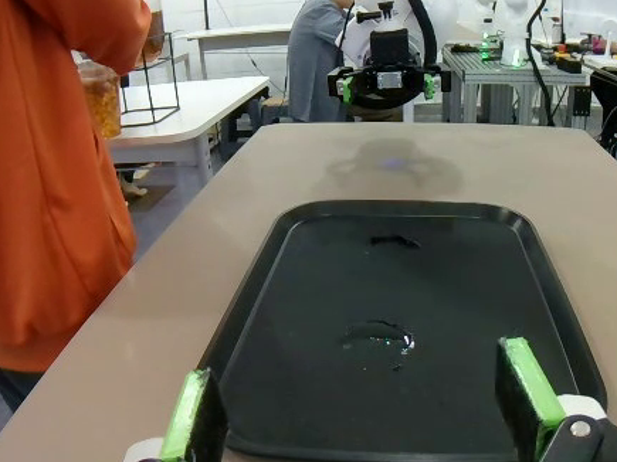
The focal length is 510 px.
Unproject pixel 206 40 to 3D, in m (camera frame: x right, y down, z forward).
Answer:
(-0.816, -1.479, 3.757)

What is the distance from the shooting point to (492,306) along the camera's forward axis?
39.7 cm

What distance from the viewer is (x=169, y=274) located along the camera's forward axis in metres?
0.475

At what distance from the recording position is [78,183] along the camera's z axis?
17.82 inches

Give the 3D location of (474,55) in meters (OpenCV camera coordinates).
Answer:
(0.878, -0.946, 2.534)

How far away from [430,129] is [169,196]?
7.974 feet

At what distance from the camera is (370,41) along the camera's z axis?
2.095 feet

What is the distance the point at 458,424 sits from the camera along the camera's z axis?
29.1 centimetres

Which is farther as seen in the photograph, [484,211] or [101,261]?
[484,211]

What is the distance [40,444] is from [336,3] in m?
2.450

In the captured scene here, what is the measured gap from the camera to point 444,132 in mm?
839

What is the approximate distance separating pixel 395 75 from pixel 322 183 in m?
0.167

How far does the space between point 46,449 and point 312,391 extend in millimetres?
184

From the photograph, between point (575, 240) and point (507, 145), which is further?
point (507, 145)

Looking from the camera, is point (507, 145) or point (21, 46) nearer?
point (21, 46)

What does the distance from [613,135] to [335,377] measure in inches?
109.03

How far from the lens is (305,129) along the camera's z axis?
0.889 metres

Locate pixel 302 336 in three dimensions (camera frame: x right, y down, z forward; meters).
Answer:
(-0.005, 0.080, 0.381)

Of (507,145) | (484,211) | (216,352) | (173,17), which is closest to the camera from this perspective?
(216,352)

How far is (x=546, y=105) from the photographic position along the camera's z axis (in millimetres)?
2264

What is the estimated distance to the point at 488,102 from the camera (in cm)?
261.7

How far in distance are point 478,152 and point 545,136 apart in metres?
0.175

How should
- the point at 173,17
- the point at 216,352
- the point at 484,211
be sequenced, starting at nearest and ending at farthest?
1. the point at 216,352
2. the point at 484,211
3. the point at 173,17
